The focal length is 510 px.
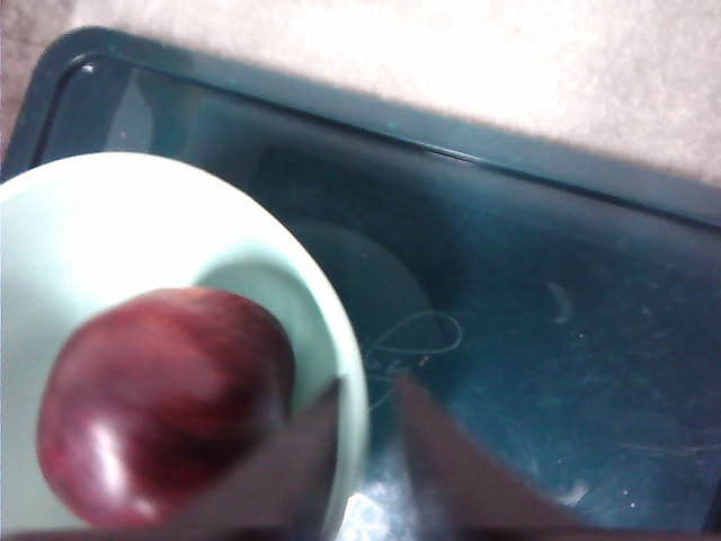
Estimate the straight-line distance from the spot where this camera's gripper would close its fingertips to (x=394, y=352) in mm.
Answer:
32

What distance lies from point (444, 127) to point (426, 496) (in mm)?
103

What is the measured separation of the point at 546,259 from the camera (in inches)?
5.69

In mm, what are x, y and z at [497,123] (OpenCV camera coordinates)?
(38, -43, 152)

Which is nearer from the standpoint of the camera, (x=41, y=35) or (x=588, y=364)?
(x=588, y=364)

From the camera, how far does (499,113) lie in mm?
152

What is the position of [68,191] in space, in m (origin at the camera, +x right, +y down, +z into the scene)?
(-0.079, -0.020, 0.133)

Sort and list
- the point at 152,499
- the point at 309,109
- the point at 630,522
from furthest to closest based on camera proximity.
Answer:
the point at 309,109 → the point at 630,522 → the point at 152,499

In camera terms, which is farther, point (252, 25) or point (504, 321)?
point (252, 25)

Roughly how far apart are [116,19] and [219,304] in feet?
0.418

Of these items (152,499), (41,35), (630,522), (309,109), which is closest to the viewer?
(152,499)

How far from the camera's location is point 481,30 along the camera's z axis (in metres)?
0.155

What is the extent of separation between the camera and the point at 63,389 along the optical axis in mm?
115

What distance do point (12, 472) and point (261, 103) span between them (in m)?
0.132

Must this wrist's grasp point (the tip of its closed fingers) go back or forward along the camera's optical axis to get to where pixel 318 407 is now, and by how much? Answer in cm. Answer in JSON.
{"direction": "back", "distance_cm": 2.1}

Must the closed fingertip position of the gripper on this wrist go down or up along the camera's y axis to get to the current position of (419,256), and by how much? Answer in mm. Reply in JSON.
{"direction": "up", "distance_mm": 33}

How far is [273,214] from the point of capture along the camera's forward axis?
166mm

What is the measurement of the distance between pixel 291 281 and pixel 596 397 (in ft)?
0.294

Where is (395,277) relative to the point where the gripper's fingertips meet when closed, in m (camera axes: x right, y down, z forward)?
(0.007, -0.027, 0.032)

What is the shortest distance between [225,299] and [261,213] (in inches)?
1.22

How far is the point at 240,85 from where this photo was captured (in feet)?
0.558

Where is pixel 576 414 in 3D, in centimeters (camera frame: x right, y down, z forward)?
(5.7, 4.0, 14.0)

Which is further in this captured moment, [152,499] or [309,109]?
[309,109]

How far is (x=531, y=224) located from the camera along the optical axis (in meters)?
0.146

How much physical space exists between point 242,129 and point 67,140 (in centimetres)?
7.2

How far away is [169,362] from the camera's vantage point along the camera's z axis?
0.115 metres

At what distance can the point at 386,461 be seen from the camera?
15.2 centimetres
